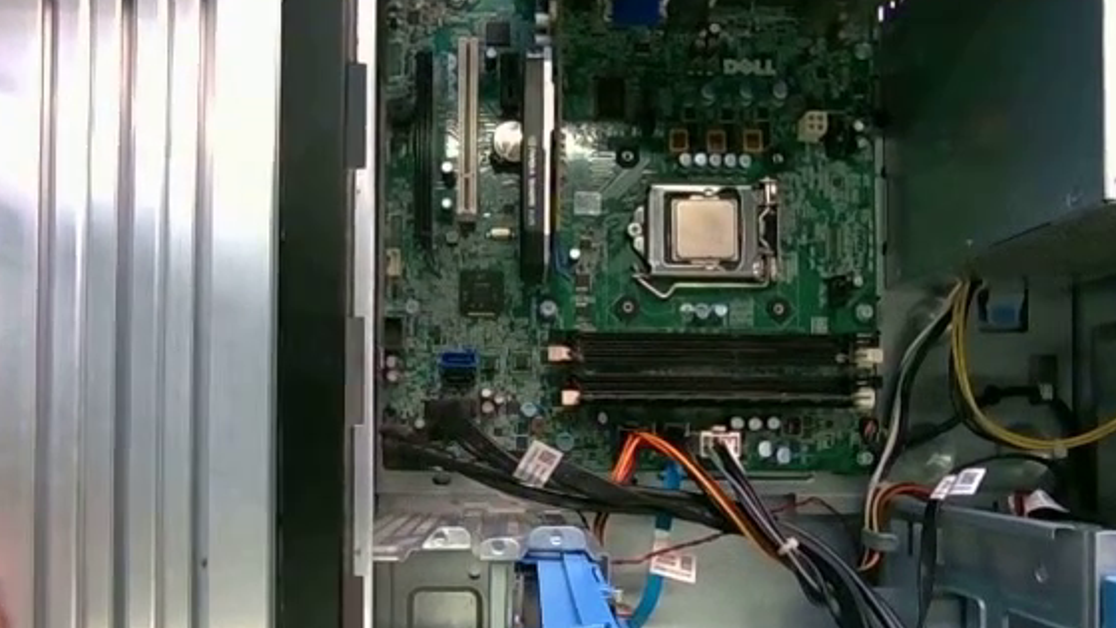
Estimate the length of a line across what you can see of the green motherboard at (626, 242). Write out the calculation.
Actual span: about 20.3 cm
Edges: (620, 437), (634, 26)
Span in pixels = sqrt((634 - 620)^2 + (437 - 26)^2) = 411 px
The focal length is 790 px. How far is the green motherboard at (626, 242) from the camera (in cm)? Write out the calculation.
Depth = focal length * actual span / span in pixels = 790 * 20.3 / 411 = 39.0 cm
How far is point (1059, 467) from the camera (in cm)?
33.5
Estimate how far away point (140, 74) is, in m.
0.399
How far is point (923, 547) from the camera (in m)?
0.325
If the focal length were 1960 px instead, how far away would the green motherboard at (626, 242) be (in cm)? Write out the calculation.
Depth = focal length * actual span / span in pixels = 1960 * 20.3 / 411 = 96.8 cm
